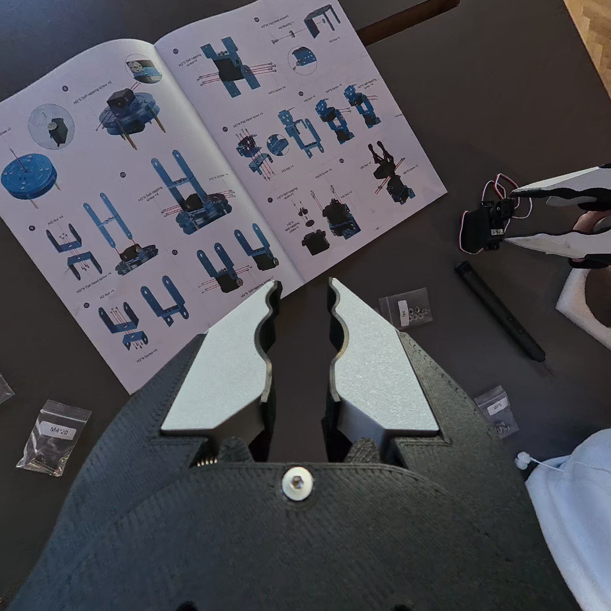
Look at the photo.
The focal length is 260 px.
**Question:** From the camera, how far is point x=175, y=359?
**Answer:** 0.084m

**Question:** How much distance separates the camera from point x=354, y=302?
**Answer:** 0.112m

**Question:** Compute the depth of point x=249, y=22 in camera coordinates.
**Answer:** 0.276m

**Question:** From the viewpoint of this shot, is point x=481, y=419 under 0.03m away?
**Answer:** Nope

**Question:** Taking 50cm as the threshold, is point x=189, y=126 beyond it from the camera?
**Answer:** Nope

